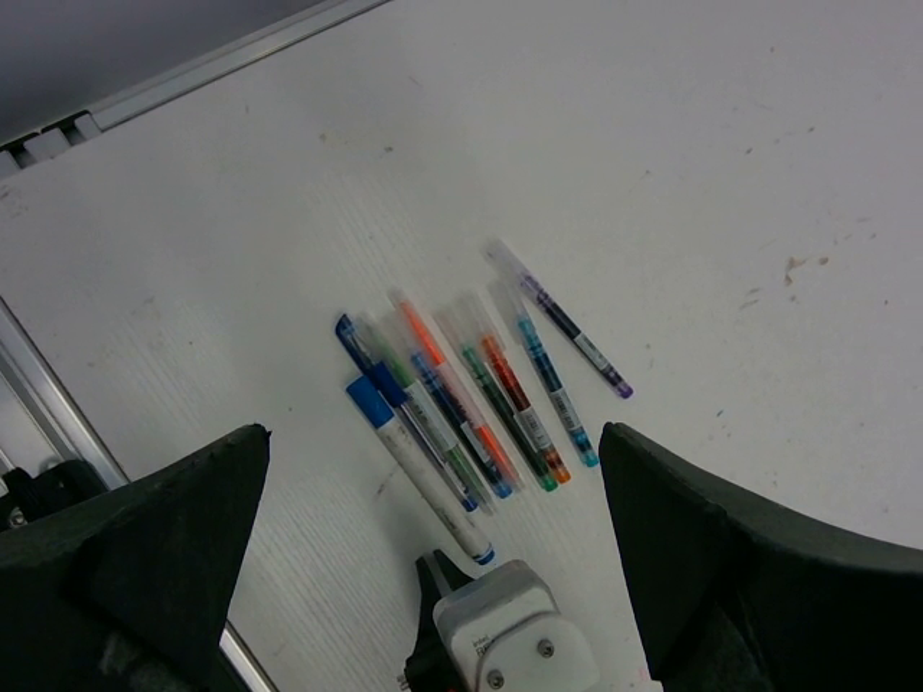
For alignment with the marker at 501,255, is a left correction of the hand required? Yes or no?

No

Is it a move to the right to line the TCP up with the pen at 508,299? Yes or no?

Yes

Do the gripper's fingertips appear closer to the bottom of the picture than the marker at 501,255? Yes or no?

Yes

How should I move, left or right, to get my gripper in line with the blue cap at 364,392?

Left

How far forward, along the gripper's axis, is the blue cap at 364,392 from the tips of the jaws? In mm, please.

129 millimetres

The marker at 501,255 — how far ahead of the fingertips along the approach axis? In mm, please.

215 millimetres

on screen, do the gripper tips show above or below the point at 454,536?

Above

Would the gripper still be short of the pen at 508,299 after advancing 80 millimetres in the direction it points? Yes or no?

Yes

